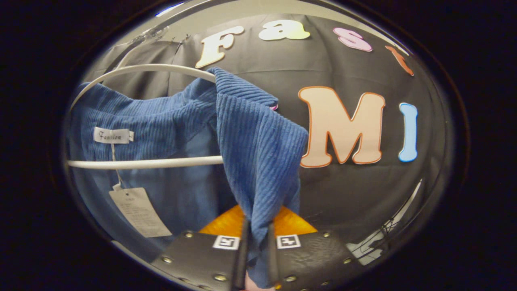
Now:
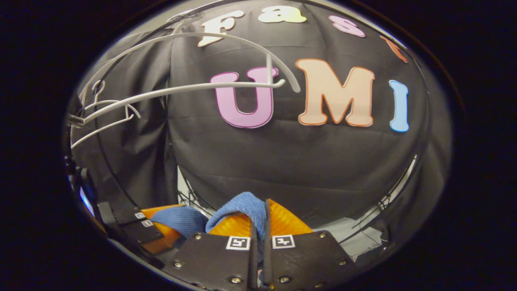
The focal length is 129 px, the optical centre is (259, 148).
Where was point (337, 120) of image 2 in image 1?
[342, 160]
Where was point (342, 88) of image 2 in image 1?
[350, 122]
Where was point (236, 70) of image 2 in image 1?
hidden
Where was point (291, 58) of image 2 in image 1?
[294, 86]
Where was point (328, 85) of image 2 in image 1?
[334, 120]
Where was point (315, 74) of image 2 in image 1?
[320, 107]
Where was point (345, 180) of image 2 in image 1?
[347, 219]
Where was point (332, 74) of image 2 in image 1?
[339, 104]
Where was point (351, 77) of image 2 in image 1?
[360, 107]
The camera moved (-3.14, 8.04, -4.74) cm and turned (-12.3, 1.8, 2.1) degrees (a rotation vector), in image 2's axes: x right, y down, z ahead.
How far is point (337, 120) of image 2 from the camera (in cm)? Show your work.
In image 1: (342, 160)
Lens distortion: too large to triangulate
Estimated depth: about 43.9 cm
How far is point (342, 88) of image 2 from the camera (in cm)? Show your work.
In image 1: (350, 122)
Lens distortion: too large to triangulate
Estimated depth: about 36.8 cm
